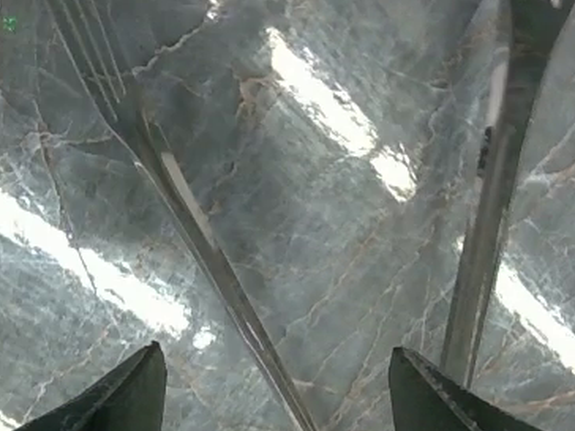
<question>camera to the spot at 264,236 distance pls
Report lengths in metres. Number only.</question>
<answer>0.18</answer>
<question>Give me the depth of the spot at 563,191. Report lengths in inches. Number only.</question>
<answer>8</answer>
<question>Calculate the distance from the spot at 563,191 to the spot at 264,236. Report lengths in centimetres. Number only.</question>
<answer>10</answer>
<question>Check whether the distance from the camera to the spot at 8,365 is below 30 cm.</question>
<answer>Yes</answer>
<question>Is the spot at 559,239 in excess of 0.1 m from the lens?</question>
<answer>Yes</answer>
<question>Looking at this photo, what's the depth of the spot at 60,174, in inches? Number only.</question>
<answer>6</answer>
